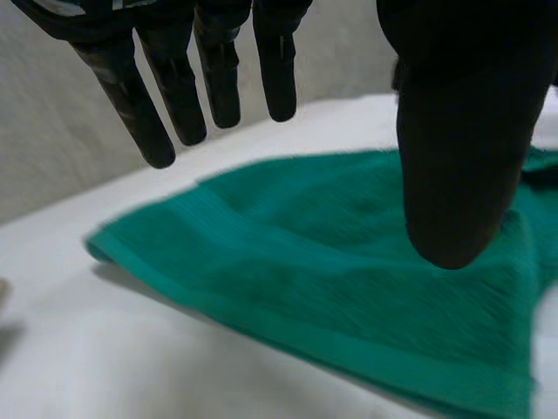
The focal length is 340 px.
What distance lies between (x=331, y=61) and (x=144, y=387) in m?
1.022

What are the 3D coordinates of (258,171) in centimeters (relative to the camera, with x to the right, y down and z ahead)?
(-2.1, -4.0, 33.5)

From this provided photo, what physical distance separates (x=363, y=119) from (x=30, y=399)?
627mm

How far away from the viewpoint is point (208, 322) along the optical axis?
0.243 meters

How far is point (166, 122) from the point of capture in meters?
0.735

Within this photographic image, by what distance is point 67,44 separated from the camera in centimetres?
59.5

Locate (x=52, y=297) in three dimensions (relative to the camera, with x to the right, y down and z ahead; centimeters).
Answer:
(-21.4, 8.0, 31.9)

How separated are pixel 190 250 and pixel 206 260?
0.057ft

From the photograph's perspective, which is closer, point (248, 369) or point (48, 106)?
point (248, 369)

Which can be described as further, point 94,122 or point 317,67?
point 317,67

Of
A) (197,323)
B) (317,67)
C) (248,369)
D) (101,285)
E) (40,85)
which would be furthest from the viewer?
(317,67)

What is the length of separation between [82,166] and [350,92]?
2.686ft

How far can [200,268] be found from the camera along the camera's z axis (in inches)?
10.96

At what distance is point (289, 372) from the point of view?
0.192 metres

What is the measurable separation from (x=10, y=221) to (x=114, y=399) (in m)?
0.548

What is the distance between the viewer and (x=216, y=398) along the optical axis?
187mm

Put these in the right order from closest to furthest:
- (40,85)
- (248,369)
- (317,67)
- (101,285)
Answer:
(248,369)
(101,285)
(40,85)
(317,67)

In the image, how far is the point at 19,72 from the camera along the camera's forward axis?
0.561m

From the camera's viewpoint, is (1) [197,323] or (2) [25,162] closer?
(1) [197,323]

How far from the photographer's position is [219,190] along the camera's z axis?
0.324m

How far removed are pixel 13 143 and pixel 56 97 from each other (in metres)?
0.106

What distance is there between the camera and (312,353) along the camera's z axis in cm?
19.7

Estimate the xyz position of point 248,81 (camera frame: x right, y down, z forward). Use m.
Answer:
(-0.077, -0.326, 0.852)
